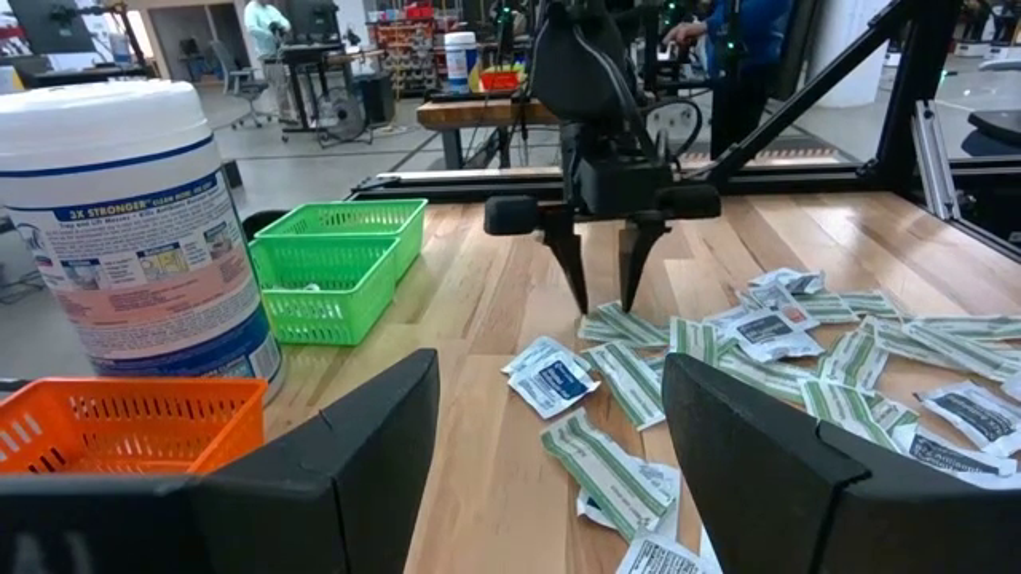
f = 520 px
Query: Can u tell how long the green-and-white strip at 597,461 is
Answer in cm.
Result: It's about 8.5 centimeters long.
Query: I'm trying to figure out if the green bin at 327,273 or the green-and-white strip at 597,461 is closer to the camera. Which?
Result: The green-and-white strip sits closer.
